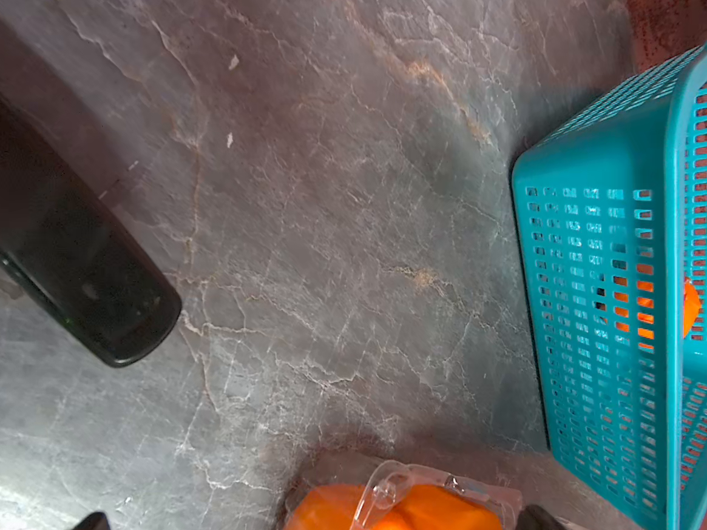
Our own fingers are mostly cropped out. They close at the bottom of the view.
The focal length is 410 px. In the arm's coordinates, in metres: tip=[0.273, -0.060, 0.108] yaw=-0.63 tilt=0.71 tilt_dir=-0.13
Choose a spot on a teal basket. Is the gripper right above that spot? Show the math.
Teal basket: at (645, 193)
Where the gripper would land: (175, 395)
Gap right in the picture ≈ 0.224 m
Gap up in the picture ≈ 0.082 m
Picture right, in the arm's axes = (cos(yaw), sin(yaw)) = (cos(-0.63), sin(-0.63)) = (0.808, -0.589)
Picture up, in the arm's axes = (-sin(yaw), cos(yaw)) = (0.589, 0.808)
Move = gap right × picture right + gap up × picture up = 0.224 × (0.808, -0.589) + 0.082 × (0.589, 0.808) = (0.229, -0.066) m
Goal = tip + move = (0.273, -0.060) + (0.229, -0.066) = (0.502, -0.126) m
Length of the move = √(0.229² + (-0.066)²) = 0.238 m
Lined up (within 0.02 m)? 0.238 ≥ 0.02, so no
